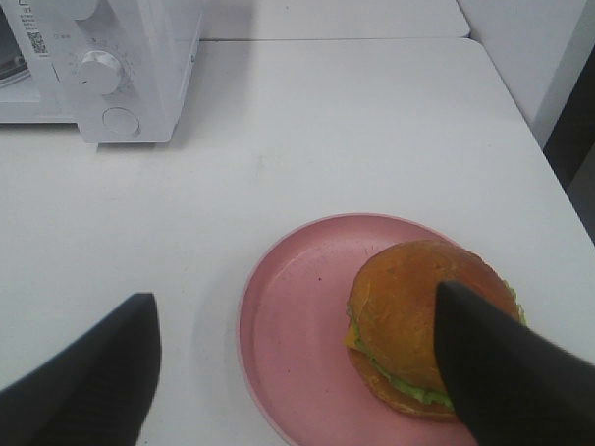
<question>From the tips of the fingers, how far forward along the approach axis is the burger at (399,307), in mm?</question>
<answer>156 mm</answer>
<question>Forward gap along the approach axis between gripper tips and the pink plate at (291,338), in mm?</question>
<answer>222 mm</answer>
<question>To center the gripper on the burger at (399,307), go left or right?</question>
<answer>right</answer>
